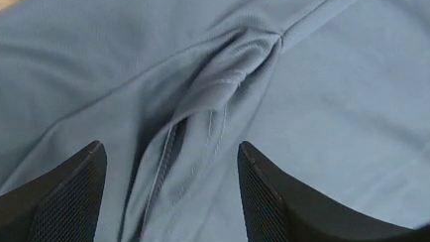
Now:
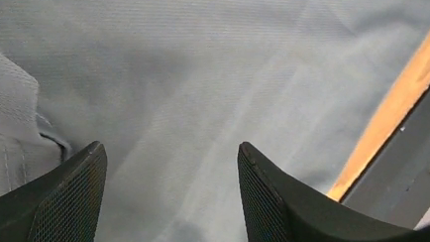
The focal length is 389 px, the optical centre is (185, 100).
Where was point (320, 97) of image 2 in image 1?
[418, 210]
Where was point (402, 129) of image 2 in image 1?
out of view
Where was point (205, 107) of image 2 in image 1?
[349, 183]
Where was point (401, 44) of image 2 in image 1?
out of view
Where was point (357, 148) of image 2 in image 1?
out of view
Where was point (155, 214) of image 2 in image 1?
out of view
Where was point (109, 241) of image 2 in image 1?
out of view
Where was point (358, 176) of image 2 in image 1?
out of view
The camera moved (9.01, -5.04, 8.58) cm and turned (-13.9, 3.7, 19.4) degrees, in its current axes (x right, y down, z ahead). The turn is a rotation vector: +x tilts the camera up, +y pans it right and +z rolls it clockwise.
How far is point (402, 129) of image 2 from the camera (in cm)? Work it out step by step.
In image 1: out of view, so can't triangulate
Estimated depth ≈ 31.4 cm
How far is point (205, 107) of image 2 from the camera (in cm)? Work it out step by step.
In image 1: (349, 183)
Lens distortion: small
With the camera's turn undone = (349, 183) rotated by (13.9, -3.7, -19.4) degrees = (322, 35)
Shift in x = 322 - 205 = 117 px
Pixels from centre = 322 - 185 = 137 px
Depth = (focal length · move right - pixels from centre · move ahead) / shift = (389 · 9.01 - 137 · 8.58) / 117 = (3504.89 - 1175.46) / 117 = 2329.43 / 117 = 19.9 cm
